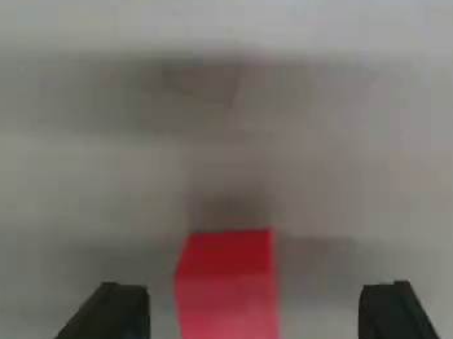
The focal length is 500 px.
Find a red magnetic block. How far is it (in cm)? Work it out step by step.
Location: (224, 277)
Endpoints: (176, 298), (275, 292)
Apparent span = sqrt((275 - 176)^2 + (298 - 292)^2) = 99 px
True span ≈ 3.4 cm
Distance from the camera = focal length * true span / apparent span = 500 * 3.4 / 99 = 17.2 cm
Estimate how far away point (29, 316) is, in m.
0.211
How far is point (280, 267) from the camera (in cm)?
20.9
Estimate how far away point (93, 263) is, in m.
0.206
